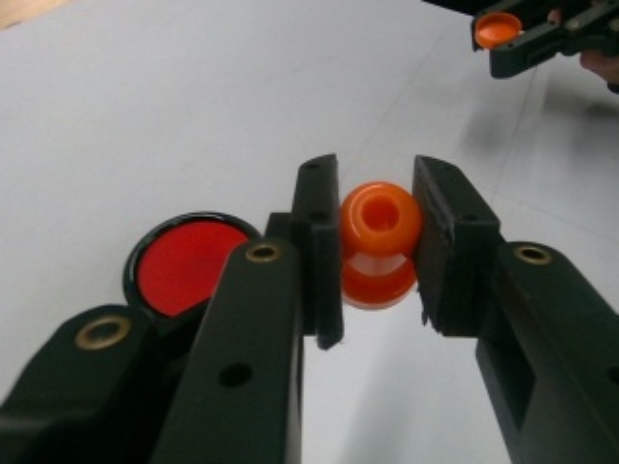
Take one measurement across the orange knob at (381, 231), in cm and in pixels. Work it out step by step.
Real size ≈ 3.0 cm
Edges: (381, 182), (381, 308)
Size in pixels = 308 − 182 = 126 px
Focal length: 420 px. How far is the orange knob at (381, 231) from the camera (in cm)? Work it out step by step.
Distance from the camera = focal length × real size / size in pixels = 420 × 3.0 / 126 = 10.0 cm
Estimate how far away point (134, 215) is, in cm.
22.7
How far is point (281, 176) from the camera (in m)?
0.259
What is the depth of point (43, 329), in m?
0.182
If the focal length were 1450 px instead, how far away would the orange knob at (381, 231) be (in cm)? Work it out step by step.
Distance from the camera = focal length × real size / size in pixels = 1450 × 3.0 / 126 = 34.5 cm
